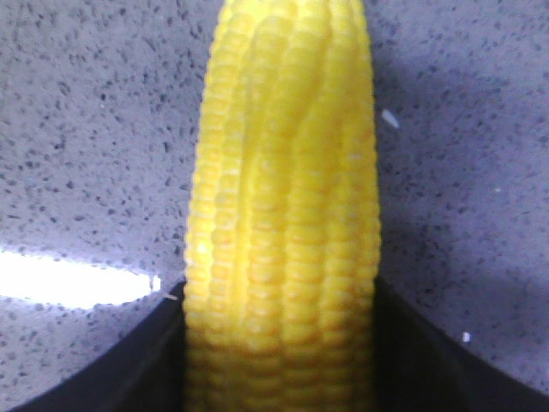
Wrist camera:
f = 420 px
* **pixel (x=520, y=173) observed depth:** 14.9 centimetres
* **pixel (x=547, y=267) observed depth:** 15.0 centimetres
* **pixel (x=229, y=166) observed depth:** 9.8 centimetres
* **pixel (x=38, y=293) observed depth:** 13.5 centimetres
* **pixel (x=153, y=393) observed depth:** 6.6 centimetres
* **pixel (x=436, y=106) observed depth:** 14.7 centimetres
